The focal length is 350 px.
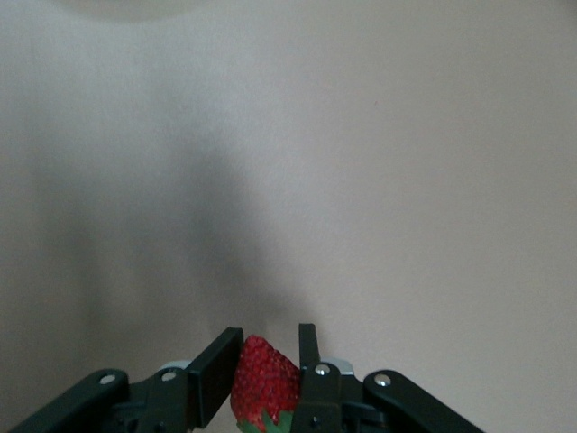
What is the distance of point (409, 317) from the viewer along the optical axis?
20.0 centimetres

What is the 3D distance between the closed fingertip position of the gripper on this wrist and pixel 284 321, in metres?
0.031

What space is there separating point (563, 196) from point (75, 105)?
0.332m

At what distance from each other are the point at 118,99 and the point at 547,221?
0.296 meters

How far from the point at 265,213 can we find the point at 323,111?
0.085m

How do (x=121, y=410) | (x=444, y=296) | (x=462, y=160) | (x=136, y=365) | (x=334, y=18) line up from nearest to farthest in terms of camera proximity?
(x=121, y=410) → (x=136, y=365) → (x=444, y=296) → (x=462, y=160) → (x=334, y=18)

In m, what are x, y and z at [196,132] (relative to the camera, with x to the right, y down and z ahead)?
(-0.062, -0.056, 0.229)

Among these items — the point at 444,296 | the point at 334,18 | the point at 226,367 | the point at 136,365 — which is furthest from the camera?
the point at 334,18

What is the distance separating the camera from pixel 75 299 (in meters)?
0.189

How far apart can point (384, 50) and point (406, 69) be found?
0.022 meters

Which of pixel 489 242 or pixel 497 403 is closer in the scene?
pixel 497 403

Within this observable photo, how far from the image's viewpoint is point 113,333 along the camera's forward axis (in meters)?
0.185

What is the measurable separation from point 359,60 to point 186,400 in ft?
0.810

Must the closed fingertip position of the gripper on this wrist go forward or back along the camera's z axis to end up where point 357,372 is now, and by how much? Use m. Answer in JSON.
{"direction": "forward", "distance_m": 0.025}

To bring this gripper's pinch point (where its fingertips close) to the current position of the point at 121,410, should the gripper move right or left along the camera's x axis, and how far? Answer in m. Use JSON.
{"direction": "left", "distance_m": 0.038}

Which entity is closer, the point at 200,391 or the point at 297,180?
the point at 200,391

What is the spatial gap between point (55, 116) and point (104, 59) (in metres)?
0.054

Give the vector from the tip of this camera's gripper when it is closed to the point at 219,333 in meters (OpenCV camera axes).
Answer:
(-0.028, 0.003, 0.025)

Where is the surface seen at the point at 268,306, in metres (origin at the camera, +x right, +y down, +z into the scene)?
(-0.013, 0.050, 0.196)

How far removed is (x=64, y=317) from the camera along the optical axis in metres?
0.186

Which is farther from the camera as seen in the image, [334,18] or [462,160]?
[334,18]

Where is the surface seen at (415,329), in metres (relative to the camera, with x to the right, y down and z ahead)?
(0.071, 0.064, 0.198)

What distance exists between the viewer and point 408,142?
239mm

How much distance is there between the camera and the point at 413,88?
0.834ft

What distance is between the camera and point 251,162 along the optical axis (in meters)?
0.225

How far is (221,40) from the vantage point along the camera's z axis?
0.257 m

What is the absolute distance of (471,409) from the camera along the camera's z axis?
0.187m
